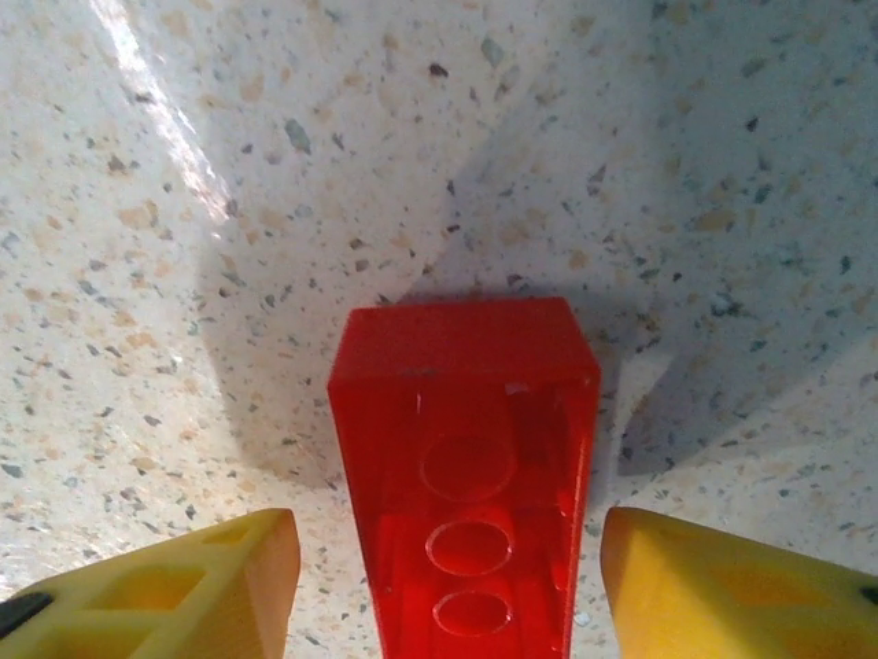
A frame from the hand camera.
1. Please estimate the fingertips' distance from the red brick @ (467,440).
Close to 0.031 m.
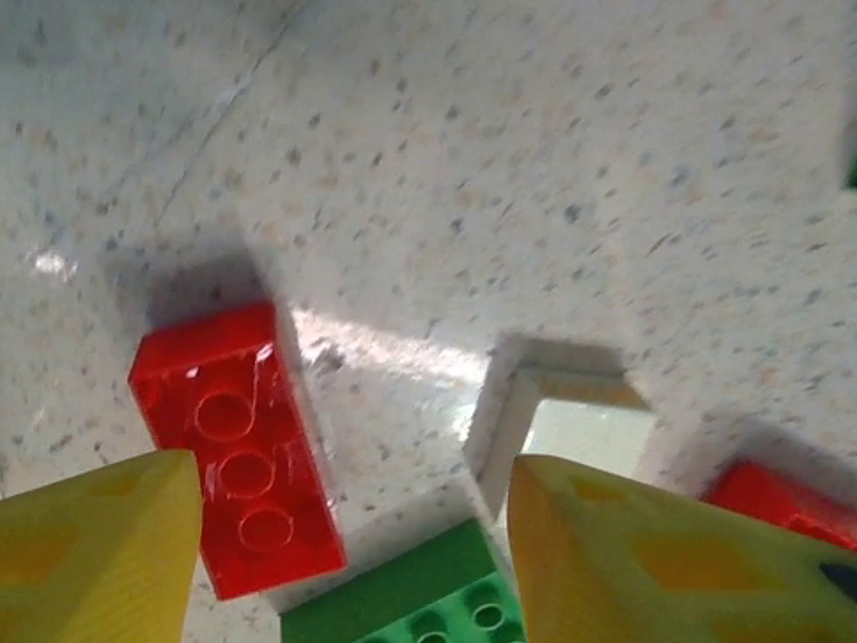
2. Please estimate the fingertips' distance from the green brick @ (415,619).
Close to 0.108 m.
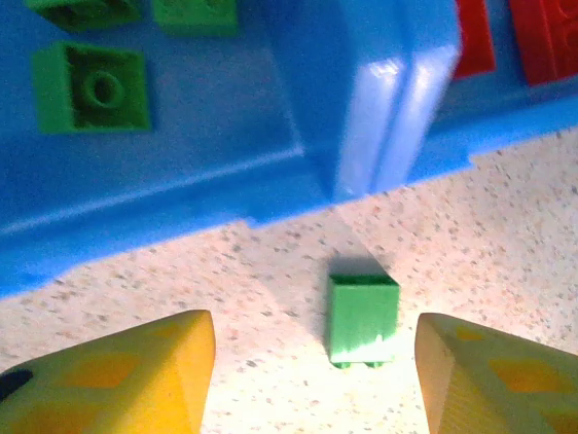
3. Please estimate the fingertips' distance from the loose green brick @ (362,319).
Close to 0.098 m.
